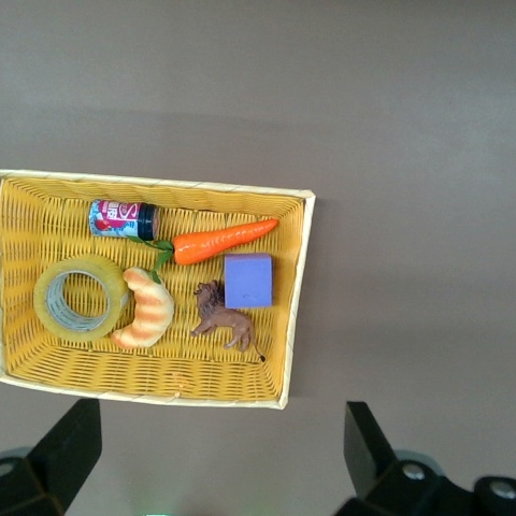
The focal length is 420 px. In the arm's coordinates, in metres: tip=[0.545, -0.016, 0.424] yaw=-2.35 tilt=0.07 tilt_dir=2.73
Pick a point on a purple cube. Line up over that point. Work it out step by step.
Purple cube: at (247, 271)
Going straight down, the gripper lands at: (235, 248)
Offset right in the picture ≈ 0.016 m
Offset up in the picture ≈ -0.022 m
Picture right, in the arm's axes = (cos(yaw), sin(yaw)) = (cos(-2.35), sin(-2.35)) = (-0.703, -0.711)
Picture up, in the arm's axes = (-sin(yaw), cos(yaw)) = (0.711, -0.703)
Move = offset right × picture right + offset up × picture up = 0.016 × (-0.703, -0.711) + (-0.022) × (0.711, -0.703) = (-0.027, 0.004) m
Target = tip + move = (0.545, -0.016) + (-0.027, 0.004) = (0.518, -0.012) m
Length of the move = √((-0.027)² + 0.004²) = 0.027 m
Lined up to begin with (within 0.02 m)? 0.027 ≥ 0.02, so no
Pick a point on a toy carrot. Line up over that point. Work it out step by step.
Toy carrot: at (190, 247)
Going straight down, the gripper lands at: (235, 248)
Offset right in the picture ≈ -0.057 m
Offset up in the picture ≈ 0.006 m
Picture right, in the arm's axes = (cos(yaw), sin(yaw)) = (cos(-2.35), sin(-2.35)) = (-0.703, -0.711)
Picture up, in the arm's axes = (-sin(yaw), cos(yaw)) = (0.711, -0.703)
Move = offset right × picture right + offset up × picture up = -0.057 × (-0.703, -0.711) + 0.006 × (0.711, -0.703) = (0.044, 0.036) m
Target = tip + move = (0.545, -0.016) + (0.044, 0.036) = (0.589, 0.020) m
Length of the move = √(0.044² + 0.036²) = 0.057 m
Lined up to begin with (within 0.02 m)? 0.057 ≥ 0.02, so no
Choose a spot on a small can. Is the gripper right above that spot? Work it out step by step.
Small can: at (112, 217)
Going straight down, the gripper lands at: (235, 248)
Offset right in the picture ≈ -0.151 m
Offset up in the picture ≈ 0.048 m
Picture right, in the arm's axes = (cos(yaw), sin(yaw)) = (cos(-2.35), sin(-2.35)) = (-0.703, -0.711)
Picture up, in the arm's axes = (-sin(yaw), cos(yaw)) = (0.711, -0.703)
Move = offset right × picture right + offset up × picture up = -0.151 × (-0.703, -0.711) + 0.048 × (0.711, -0.703) = (0.140, 0.074) m
Target = tip + move = (0.545, -0.016) + (0.140, 0.074) = (0.685, 0.058) m
Length of the move = √(0.140² + 0.074²) = 0.158 m
Lined up (within 0.02 m)? 0.158 ≥ 0.02, so no
